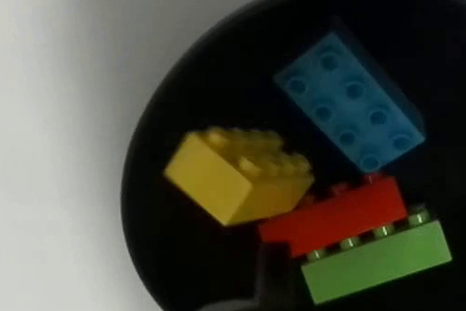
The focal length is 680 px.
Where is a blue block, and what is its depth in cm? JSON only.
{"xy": [352, 104], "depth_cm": 26.1}
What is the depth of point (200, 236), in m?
0.300
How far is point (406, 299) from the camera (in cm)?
31.5
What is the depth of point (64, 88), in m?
0.286
